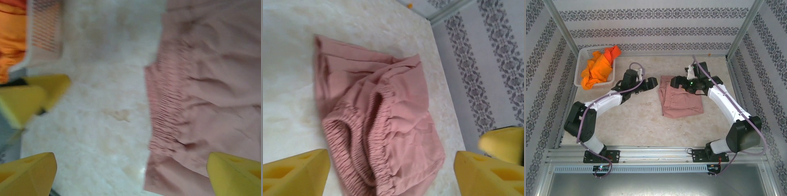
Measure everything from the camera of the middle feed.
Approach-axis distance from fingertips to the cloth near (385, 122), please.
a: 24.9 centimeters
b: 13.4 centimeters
b
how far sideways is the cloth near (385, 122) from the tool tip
1.0 centimeters to the left
